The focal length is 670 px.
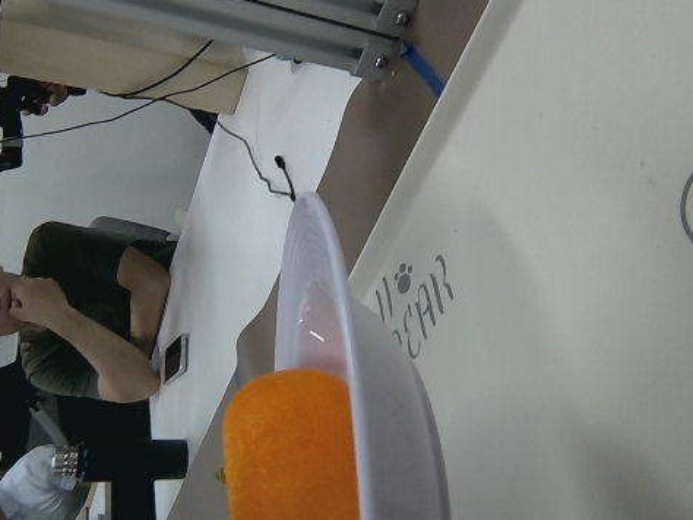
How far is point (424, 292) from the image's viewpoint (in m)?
0.411

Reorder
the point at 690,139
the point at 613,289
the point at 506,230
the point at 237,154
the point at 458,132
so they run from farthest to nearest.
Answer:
the point at 237,154 > the point at 458,132 > the point at 506,230 > the point at 613,289 > the point at 690,139

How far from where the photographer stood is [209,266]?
48.66 inches

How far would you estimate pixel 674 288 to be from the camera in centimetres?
26.1

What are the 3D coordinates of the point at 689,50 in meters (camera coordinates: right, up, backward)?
(0.133, 0.081, -0.266)

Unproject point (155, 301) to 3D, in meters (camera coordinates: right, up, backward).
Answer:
(-0.431, -0.094, -1.508)

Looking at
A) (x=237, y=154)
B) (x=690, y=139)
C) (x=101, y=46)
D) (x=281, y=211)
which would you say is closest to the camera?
(x=690, y=139)

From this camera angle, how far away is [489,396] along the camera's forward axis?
0.349m

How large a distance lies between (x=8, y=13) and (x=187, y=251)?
588 millimetres

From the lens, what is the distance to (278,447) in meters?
0.168

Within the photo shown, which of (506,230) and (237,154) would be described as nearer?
(506,230)

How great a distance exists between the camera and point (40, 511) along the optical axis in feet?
7.661

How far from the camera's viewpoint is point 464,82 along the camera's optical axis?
386mm

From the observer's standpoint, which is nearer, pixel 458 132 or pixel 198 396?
pixel 458 132

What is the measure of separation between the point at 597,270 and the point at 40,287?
131.0 cm

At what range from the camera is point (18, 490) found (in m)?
2.309

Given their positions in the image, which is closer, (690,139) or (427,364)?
(690,139)

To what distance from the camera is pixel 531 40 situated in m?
0.348

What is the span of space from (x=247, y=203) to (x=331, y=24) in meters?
0.651

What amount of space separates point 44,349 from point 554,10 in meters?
1.424

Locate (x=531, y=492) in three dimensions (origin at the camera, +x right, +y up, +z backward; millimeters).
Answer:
(84, -106, -316)

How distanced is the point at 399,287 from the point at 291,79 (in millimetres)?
596

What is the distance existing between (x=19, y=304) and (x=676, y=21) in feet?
4.468
